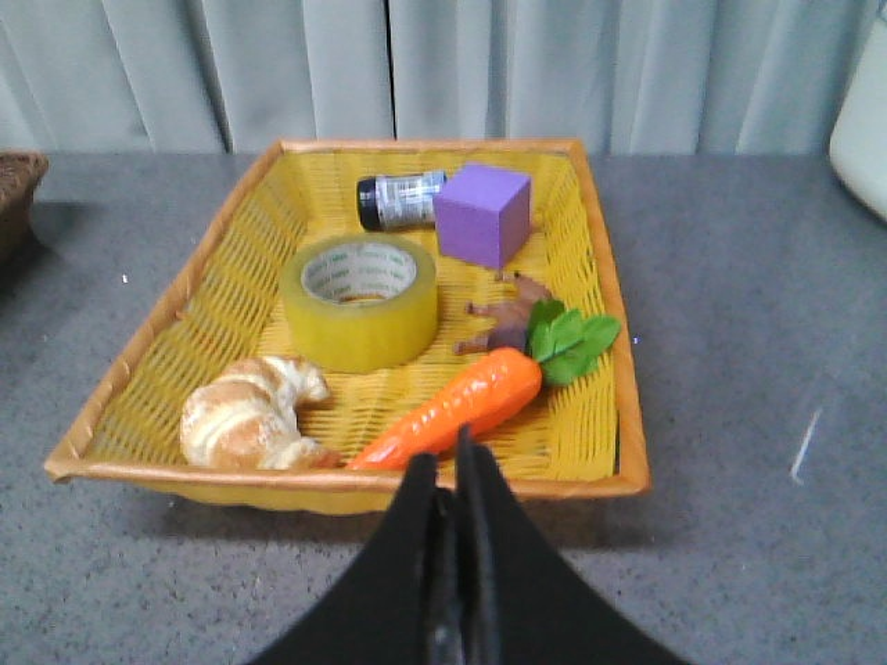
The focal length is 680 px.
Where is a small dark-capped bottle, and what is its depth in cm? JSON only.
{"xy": [395, 198], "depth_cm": 58.1}
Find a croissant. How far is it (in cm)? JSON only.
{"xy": [251, 413], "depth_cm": 37.1}
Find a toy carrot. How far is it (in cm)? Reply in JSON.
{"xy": [464, 402], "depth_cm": 39.2}
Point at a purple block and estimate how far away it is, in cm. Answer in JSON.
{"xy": [484, 214], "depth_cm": 52.4}
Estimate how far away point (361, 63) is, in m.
0.711
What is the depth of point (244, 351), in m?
0.482
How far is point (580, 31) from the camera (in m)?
0.679
